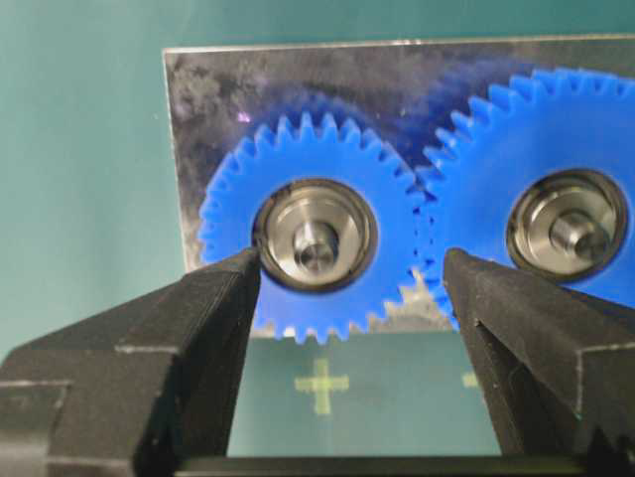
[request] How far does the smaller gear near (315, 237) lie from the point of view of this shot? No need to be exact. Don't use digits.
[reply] seven inches
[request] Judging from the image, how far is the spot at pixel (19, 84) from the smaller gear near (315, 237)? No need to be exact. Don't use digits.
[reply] five inches
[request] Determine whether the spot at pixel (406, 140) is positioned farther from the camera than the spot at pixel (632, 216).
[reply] yes
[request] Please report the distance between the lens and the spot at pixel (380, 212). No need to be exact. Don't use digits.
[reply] seven inches
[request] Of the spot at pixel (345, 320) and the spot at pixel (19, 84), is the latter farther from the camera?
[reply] yes
